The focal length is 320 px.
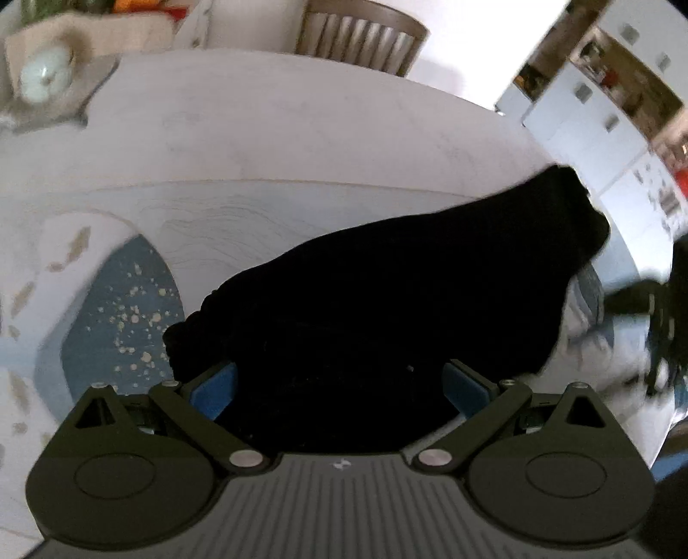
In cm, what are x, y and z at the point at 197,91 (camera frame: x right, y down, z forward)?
(-18.1, -24.3, 30.7)

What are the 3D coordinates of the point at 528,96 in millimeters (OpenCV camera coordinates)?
(1573, -1682, 2075)

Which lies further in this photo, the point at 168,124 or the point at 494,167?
the point at 494,167

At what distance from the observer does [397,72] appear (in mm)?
982

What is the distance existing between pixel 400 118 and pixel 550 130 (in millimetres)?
2475

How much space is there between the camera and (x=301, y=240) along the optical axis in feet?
0.84

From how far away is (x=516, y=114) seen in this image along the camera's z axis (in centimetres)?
222.5

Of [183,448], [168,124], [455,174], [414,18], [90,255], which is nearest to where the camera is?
[183,448]

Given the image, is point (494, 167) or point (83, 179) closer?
point (83, 179)

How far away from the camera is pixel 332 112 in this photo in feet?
1.17

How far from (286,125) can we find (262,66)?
0.532ft

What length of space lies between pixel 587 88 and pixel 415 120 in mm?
2481

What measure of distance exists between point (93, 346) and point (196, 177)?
168 millimetres

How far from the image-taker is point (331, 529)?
4.1 centimetres

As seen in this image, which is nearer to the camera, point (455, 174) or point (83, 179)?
point (83, 179)

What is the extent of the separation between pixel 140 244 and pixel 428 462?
0.797 ft

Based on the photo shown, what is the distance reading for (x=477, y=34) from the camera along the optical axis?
887 millimetres

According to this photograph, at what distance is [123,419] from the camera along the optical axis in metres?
0.06

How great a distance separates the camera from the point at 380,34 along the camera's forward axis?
826 millimetres

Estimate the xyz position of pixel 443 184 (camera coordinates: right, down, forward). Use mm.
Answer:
(115, -125, 354)

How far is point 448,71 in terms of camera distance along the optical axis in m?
1.06

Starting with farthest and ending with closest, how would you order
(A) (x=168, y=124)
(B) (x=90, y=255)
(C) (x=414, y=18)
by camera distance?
(C) (x=414, y=18), (A) (x=168, y=124), (B) (x=90, y=255)

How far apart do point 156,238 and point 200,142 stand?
0.12 m
